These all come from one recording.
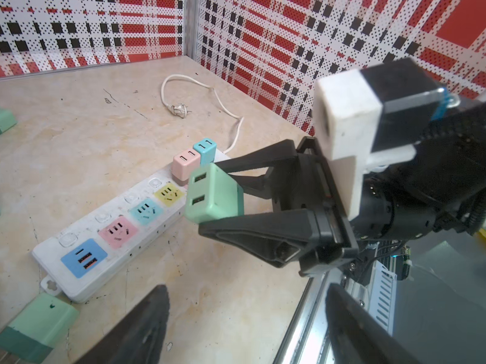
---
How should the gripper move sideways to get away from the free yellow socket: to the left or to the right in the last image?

right

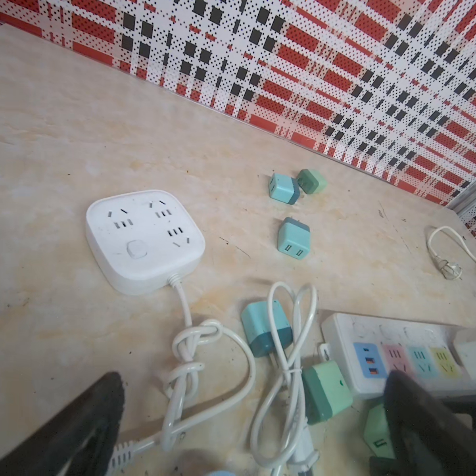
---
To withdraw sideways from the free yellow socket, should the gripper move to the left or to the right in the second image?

left

